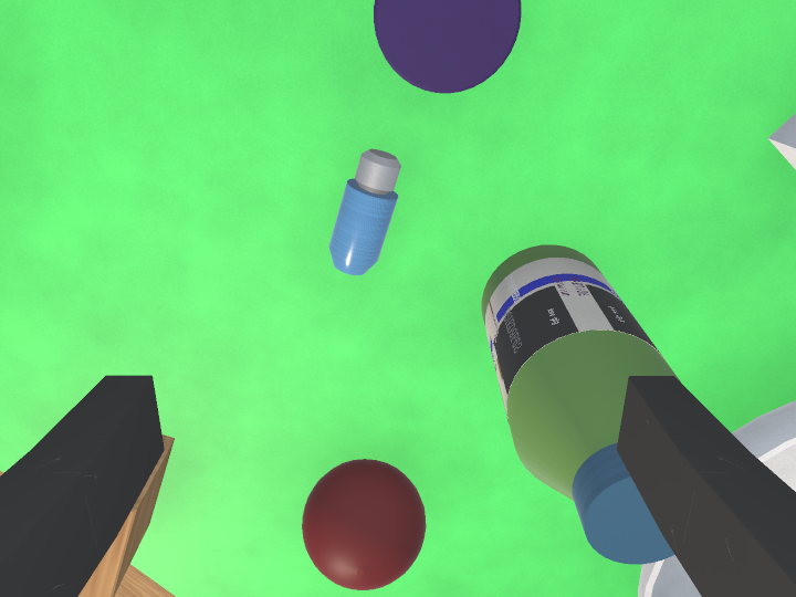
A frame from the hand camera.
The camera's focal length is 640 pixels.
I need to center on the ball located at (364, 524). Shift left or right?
The ball located at (364, 524)? left.

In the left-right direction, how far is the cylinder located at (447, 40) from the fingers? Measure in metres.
It comes to 0.019 metres right.

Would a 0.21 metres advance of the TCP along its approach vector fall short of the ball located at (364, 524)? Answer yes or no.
No.

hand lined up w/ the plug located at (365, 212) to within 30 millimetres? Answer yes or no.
Yes.

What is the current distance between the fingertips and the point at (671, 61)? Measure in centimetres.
About 18.9 centimetres from the point at (671, 61).

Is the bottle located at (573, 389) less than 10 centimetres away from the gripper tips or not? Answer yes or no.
Yes.

